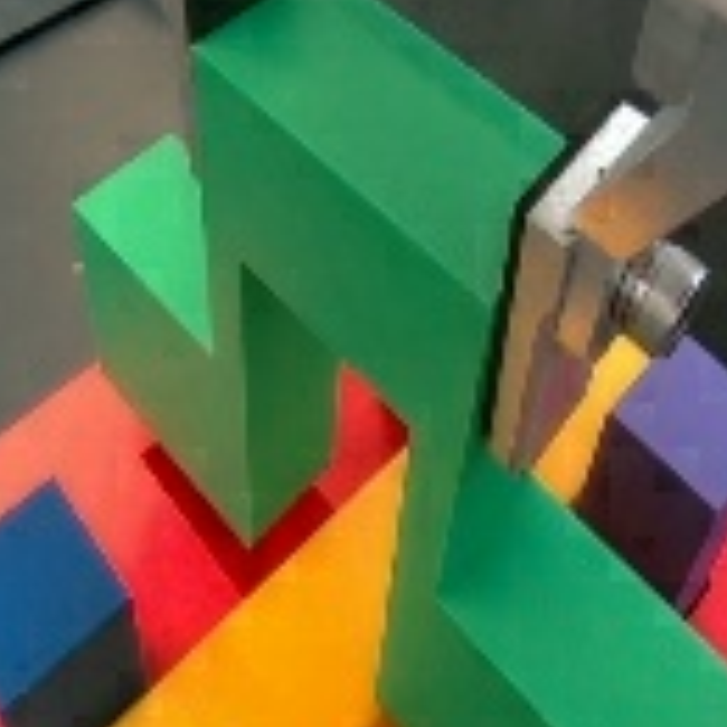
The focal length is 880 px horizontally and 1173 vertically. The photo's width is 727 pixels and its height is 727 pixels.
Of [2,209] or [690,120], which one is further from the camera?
[2,209]

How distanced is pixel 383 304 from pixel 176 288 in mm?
72

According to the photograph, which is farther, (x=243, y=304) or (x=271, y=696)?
(x=271, y=696)

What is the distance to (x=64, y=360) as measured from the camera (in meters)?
0.345

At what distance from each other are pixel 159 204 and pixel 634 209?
0.411 ft

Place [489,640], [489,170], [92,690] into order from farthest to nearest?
[92,690] > [489,640] > [489,170]

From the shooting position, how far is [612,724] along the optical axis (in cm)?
14.0

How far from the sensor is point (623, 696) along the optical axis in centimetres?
14.2

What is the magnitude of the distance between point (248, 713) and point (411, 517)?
0.067 metres

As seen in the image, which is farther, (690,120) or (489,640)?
(489,640)

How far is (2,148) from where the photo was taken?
1.345 ft

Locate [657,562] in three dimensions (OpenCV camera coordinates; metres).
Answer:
(0.071, 0.036, 0.212)

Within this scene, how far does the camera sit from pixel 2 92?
43.2 centimetres

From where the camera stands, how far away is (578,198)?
4.06 inches

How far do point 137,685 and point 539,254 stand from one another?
0.424 feet

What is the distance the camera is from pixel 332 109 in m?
0.130

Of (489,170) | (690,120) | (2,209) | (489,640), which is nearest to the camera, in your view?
(690,120)

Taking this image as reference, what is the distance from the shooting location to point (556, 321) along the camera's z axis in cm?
10.9

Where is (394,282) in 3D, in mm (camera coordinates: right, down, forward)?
(4, -8, 123)

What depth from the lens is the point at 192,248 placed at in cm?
19.1

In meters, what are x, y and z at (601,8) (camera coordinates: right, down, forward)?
(0.090, -0.101, 0.344)

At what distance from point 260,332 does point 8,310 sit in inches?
8.96

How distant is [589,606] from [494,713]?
0.071 ft
